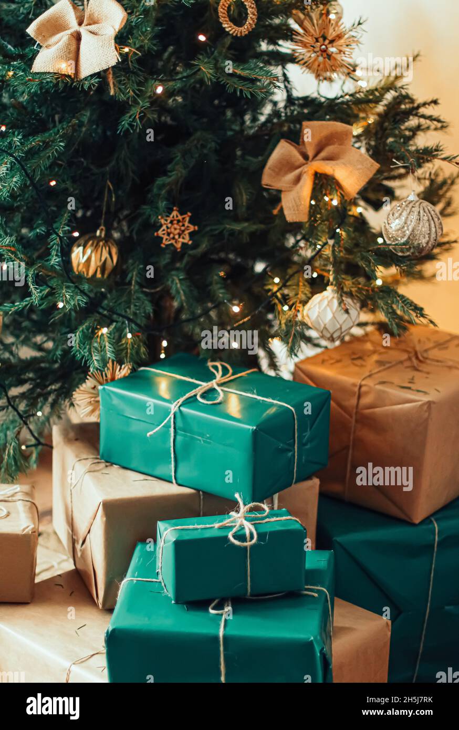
The brown kraft paper gift box near (129, 509) is how far from the camera?
1. 0.81 m 2. 1.34 m
Answer: 2
Need depth of the straw starburst ornament near (324, 44) from the camera.
1. 2.85 m 2. 5.52 m 3. 1.47 m 4. 10.70 m
Answer: 3
Is the gift box with twine bow near (215, 426) nearer the camera than point (429, 355), or is it the reverse?
1. the gift box with twine bow near (215, 426) 2. point (429, 355)
Answer: 1
How far away does the burlap bow near (314, 160) sit from the point where this was shot?
1. 0.73 m 2. 1.46 m
Answer: 2
Point (392, 551) is how far from the camera?
1. 1.48 m 2. 2.98 m
Answer: 1
What distance is point (337, 435) from the camera at?
1. 1.05 m 2. 1.52 m
Answer: 2
Between the straw starburst ornament near (324, 44) and the gift box with twine bow near (215, 426), what's the distance?
1. 0.88 m 2. 0.53 m
Answer: 2
What is the distance between the camera and point (171, 427)?
1. 9.36 m 2. 1.36 m 3. 4.92 m 4. 2.59 m
Answer: 2
